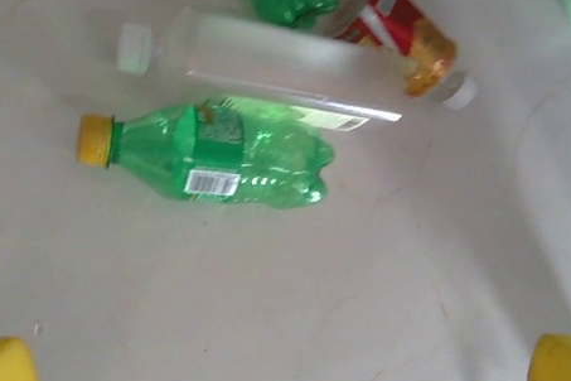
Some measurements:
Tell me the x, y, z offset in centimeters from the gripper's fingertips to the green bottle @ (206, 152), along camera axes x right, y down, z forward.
(-4.1, -5.0, 19.6)
